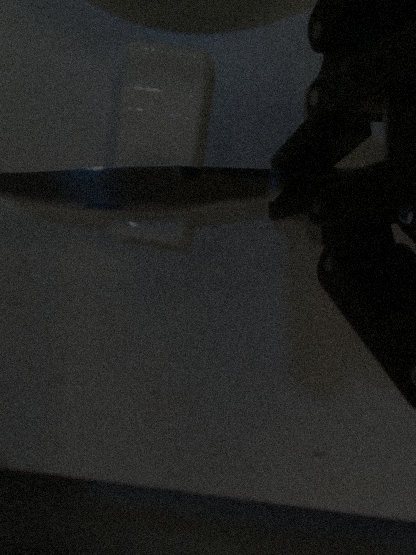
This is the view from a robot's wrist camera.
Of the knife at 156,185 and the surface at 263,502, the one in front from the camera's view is the knife at 156,185.
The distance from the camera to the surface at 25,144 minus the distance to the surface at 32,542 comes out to -25.1 centimeters.
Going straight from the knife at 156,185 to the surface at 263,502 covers 15.6 centimeters.
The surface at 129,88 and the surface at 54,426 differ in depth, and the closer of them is the surface at 129,88.
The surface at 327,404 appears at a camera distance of 22.8 centimeters.
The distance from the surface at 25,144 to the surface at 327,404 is 16.9 centimeters.
